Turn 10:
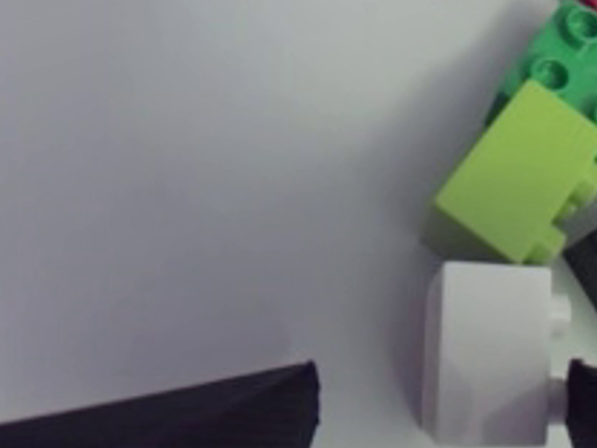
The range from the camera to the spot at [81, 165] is 15.5 centimeters.
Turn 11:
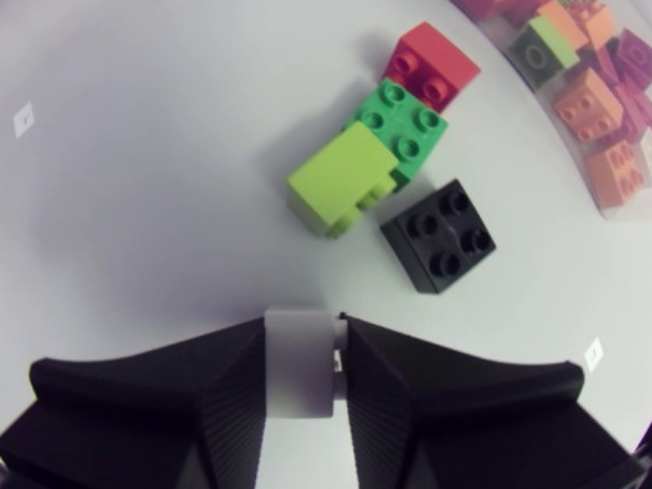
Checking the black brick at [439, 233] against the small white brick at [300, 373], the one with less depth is the small white brick.
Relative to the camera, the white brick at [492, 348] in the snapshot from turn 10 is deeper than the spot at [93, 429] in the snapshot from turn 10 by 3.7 centimeters.
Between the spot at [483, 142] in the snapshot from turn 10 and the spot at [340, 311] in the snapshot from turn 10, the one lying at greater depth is the spot at [340, 311] in the snapshot from turn 10.
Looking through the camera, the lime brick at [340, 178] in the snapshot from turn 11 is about 10.0 centimeters away.
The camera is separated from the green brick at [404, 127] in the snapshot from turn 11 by 11.7 centimeters.
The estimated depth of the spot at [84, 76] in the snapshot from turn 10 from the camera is 16.1 centimeters.
